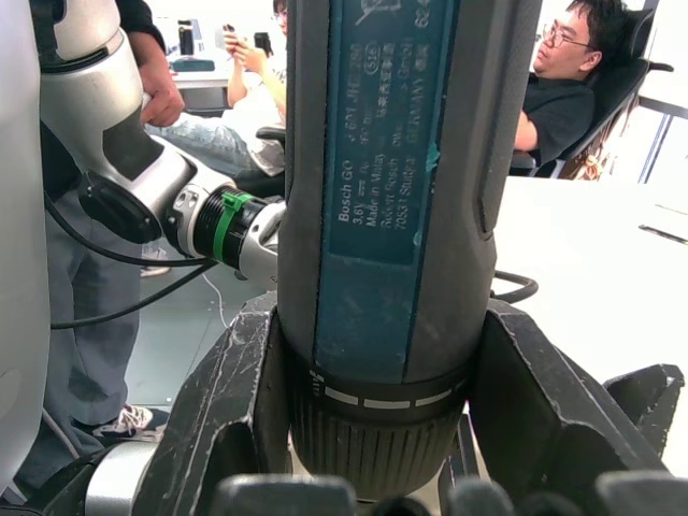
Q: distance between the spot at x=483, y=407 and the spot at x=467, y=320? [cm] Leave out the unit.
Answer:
2.0
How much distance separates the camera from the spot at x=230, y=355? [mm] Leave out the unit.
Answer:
66
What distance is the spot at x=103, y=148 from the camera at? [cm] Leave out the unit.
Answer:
27.7
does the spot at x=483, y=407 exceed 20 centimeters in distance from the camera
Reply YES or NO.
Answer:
NO
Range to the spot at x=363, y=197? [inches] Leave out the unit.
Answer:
2.4
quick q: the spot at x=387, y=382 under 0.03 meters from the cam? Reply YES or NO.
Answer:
NO
